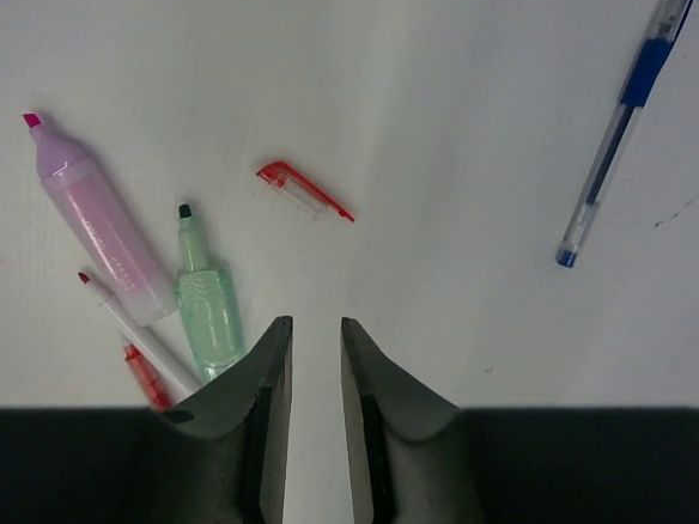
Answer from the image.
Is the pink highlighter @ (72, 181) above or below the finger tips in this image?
Above.

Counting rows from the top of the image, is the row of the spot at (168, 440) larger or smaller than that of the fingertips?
Larger.

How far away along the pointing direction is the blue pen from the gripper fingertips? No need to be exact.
6 inches.

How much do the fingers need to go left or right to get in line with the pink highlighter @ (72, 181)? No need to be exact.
Left: 4 inches.

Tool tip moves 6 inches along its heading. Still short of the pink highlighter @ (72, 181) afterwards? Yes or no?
No.

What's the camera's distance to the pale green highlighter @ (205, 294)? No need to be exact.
9 inches.

